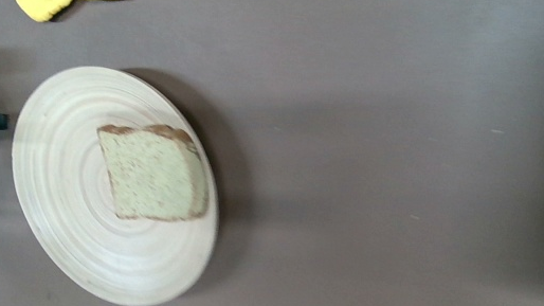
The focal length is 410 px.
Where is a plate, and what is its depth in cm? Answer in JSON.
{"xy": [76, 240], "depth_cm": 56.3}
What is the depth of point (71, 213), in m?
0.553
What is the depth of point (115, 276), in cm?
55.5
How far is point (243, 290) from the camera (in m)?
0.521
